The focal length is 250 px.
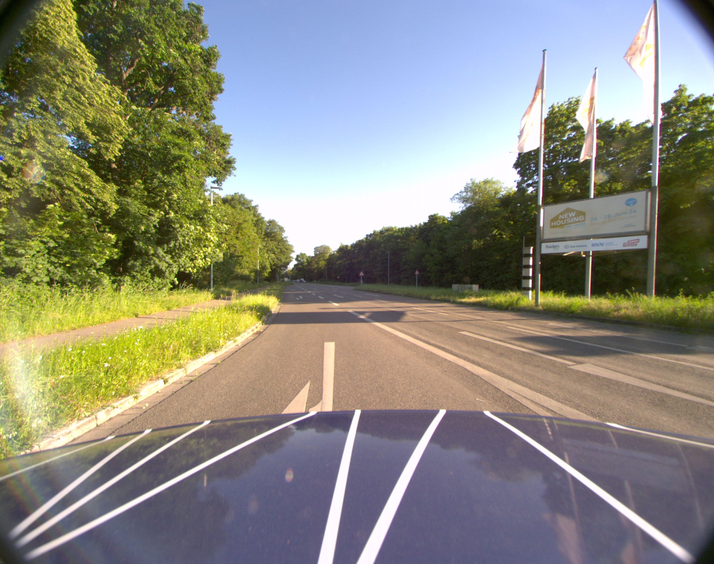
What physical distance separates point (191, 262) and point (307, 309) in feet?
35.7

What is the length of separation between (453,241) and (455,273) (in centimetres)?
697

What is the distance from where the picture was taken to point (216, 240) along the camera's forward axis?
631 inches

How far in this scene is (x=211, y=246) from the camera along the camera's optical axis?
50.7 ft

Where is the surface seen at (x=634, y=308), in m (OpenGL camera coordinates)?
(9.65, -0.81, -8.76)

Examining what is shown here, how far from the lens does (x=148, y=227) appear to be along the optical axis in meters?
12.7

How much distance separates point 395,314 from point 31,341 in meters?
11.3

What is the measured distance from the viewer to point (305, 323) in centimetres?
999

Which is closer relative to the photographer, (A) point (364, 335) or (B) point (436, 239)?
(A) point (364, 335)

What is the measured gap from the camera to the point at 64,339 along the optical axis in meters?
6.52

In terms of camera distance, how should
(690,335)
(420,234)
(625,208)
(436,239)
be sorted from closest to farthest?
(690,335) → (625,208) → (436,239) → (420,234)

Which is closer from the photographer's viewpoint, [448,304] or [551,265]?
[448,304]

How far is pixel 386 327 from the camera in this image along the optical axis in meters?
8.88

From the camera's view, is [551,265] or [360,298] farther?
[551,265]

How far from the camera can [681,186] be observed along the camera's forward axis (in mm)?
20274

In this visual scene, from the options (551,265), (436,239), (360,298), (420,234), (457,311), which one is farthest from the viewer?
(420,234)

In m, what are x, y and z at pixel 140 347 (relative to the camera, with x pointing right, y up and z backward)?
(-4.35, -1.24, -4.99)

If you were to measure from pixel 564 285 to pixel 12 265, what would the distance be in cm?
3648

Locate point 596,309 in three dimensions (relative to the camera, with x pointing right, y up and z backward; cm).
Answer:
(876, -91, -924)

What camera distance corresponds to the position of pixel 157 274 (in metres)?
14.6

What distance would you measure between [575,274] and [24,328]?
35067mm

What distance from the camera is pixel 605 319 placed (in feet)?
27.6

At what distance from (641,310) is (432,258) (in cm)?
3775
